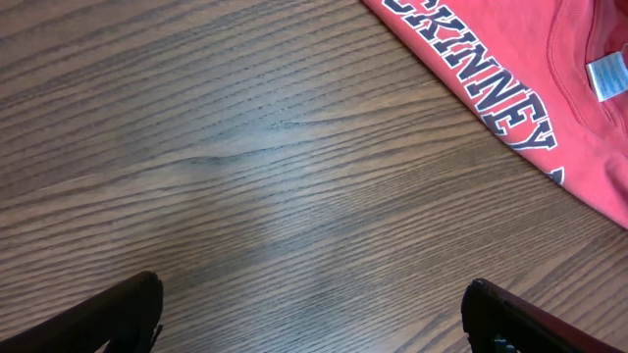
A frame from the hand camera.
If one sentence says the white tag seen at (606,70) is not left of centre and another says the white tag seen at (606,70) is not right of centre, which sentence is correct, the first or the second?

The first

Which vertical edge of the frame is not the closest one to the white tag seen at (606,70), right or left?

Left

